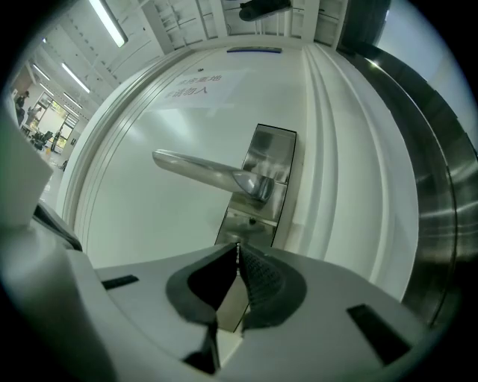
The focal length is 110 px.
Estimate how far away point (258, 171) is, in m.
0.152
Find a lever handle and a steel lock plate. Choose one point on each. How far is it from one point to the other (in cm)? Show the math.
Lever handle: pixel (205, 170), depth ≈ 9.9 cm
Steel lock plate: pixel (265, 171), depth ≈ 15.0 cm
Gap in the image plane ≈ 6.7 cm
Depth gap = 15.0 - 9.9 = 5.1 cm
Straight-line distance = √(gap in the image plane² + depth gap²) = √(6.7² + 5.1²) = 8.4 cm
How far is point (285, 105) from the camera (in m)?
0.194
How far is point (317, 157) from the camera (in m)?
0.123
